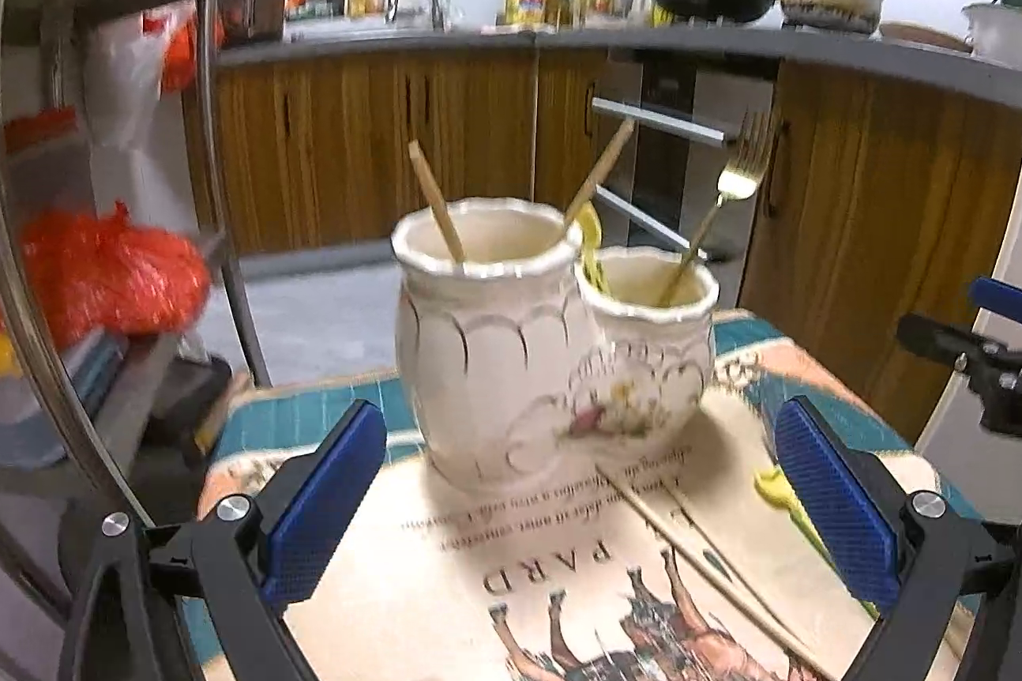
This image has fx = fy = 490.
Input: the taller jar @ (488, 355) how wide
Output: 9.0 centimeters
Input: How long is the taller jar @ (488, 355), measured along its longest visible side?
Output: 14.2 centimeters
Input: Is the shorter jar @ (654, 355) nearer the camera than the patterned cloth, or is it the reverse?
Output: The patterned cloth
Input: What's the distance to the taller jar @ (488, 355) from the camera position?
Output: 18.8 centimeters
